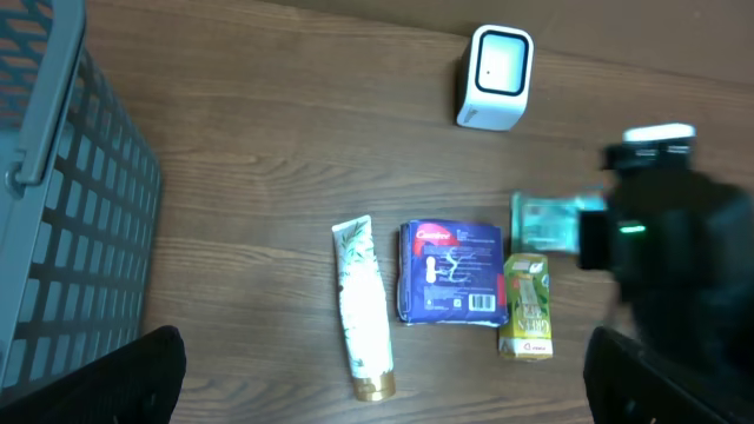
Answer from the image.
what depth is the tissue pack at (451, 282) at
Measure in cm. Around 45.7 cm.
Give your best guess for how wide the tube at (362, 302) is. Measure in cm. roughly 5.4 cm
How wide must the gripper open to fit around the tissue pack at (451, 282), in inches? Maybe 4.9 in.
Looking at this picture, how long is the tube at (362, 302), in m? around 0.211 m
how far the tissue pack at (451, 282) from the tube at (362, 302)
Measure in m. Around 0.109 m.
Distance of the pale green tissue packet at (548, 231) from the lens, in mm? The pale green tissue packet at (548, 231) sits about 489 mm away.
